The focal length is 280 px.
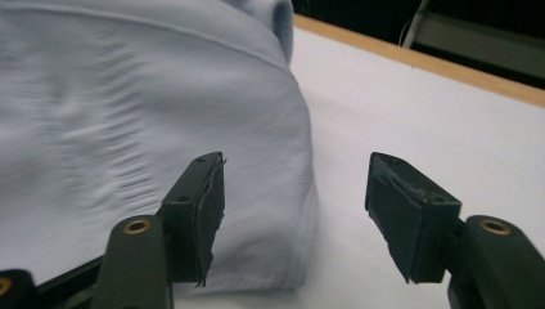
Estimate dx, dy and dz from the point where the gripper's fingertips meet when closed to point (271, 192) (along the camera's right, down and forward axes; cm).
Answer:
(-0.9, 1.7, 6.0)

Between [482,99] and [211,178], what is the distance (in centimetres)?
30.9

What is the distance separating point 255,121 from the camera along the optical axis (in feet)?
0.604

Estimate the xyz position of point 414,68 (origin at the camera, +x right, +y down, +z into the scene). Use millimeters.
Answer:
(163, -97, 317)

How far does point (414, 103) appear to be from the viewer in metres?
0.265

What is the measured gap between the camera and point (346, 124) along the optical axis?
23.6 centimetres

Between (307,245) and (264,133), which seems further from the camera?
(264,133)

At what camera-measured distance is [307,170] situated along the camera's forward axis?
18.2 centimetres

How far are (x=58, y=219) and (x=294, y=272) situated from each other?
0.426ft

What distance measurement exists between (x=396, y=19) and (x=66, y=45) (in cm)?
165.8

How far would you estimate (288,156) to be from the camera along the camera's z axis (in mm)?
183

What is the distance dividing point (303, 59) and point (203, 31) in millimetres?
166

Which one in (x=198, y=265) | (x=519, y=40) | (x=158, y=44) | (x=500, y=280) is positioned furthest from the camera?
(x=519, y=40)

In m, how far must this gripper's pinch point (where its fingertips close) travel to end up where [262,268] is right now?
0.057

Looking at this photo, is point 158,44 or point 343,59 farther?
point 343,59

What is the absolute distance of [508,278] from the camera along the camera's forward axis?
51mm

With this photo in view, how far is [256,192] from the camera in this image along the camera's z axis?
0.561ft

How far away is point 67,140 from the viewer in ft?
0.548

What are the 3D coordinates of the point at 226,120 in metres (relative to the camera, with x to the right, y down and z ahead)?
(-0.029, -0.022, 0.180)

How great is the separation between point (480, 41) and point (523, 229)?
1.537m

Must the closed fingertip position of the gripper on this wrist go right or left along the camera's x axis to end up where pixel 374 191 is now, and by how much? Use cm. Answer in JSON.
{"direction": "right", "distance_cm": 2.6}

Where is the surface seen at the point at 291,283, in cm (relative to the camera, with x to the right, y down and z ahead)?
(0.9, 6.2, 13.4)

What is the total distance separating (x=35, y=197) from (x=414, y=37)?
168.2 centimetres

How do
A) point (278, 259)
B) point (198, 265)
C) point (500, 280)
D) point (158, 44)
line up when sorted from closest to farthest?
point (500, 280)
point (198, 265)
point (278, 259)
point (158, 44)

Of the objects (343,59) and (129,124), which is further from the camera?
(343,59)

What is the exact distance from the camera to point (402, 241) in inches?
3.09

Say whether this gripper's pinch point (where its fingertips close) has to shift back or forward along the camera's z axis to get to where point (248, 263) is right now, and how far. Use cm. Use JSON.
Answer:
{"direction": "forward", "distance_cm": 2.5}
